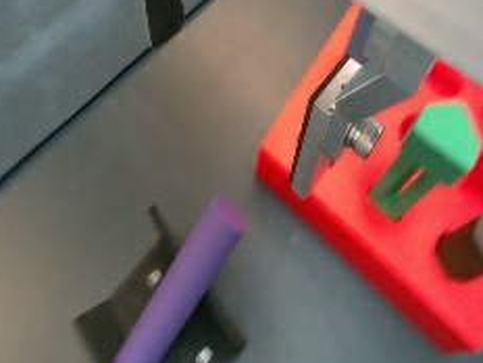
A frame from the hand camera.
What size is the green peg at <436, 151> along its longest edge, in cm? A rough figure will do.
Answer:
~10 cm.
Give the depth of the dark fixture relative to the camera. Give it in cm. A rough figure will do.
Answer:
~30 cm.
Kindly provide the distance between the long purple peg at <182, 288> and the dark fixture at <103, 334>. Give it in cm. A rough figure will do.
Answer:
~10 cm.
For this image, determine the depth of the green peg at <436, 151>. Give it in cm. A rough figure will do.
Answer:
~22 cm.
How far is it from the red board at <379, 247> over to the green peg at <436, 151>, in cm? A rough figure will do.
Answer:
~10 cm.
